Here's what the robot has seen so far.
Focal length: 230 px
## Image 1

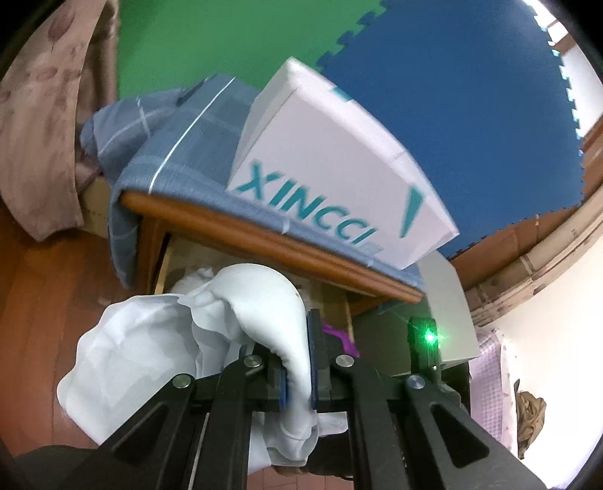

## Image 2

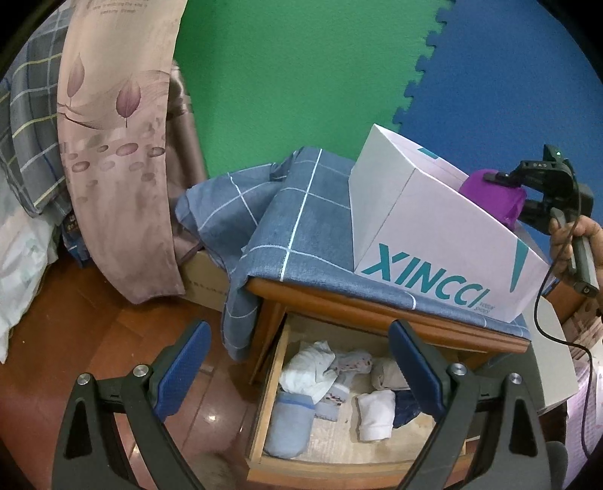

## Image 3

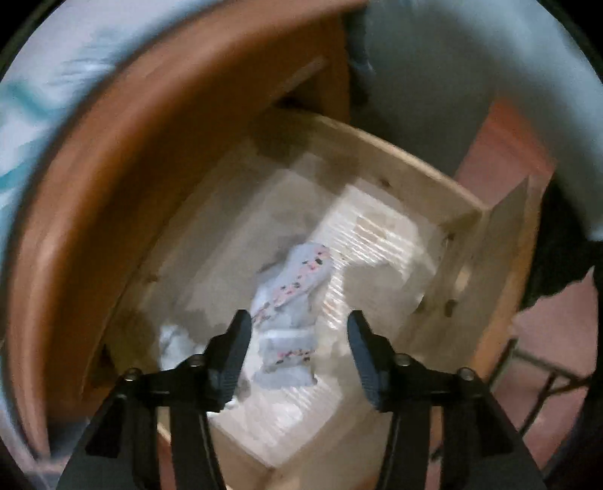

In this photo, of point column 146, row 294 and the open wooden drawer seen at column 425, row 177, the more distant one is point column 146, row 294.
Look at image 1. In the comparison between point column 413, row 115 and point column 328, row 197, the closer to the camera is point column 328, row 197.
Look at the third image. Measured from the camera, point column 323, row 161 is 0.267 metres away.
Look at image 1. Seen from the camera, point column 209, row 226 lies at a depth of 0.193 metres.
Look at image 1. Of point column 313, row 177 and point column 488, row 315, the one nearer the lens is point column 313, row 177.
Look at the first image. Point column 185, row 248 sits 0.379 metres from the camera.
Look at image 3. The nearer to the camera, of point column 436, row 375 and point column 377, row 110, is point column 436, row 375.
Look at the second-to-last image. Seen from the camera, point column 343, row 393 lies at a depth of 0.318 metres.
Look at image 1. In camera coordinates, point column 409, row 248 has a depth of 0.298 metres.
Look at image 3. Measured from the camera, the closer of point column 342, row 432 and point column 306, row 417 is point column 342, row 432.
